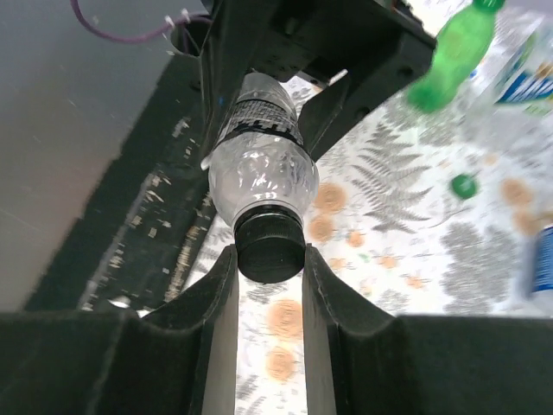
Using the camera axes x right, y down, z forward, what are the x, y, z coordinates of the green bottle in cm? (20.6, -18.9, 36.6)
